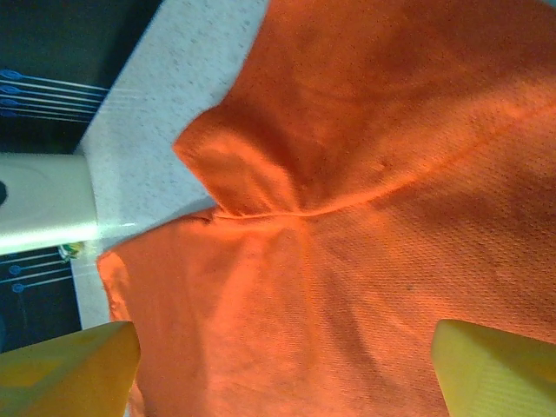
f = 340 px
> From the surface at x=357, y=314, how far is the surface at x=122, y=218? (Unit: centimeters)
33.3 cm
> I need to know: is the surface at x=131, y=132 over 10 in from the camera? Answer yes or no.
Yes
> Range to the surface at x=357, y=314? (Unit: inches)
6.0 in
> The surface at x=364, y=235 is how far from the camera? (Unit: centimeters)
14.6 cm
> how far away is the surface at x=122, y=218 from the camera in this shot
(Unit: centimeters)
40.0 cm
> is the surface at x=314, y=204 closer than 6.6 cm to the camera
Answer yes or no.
No
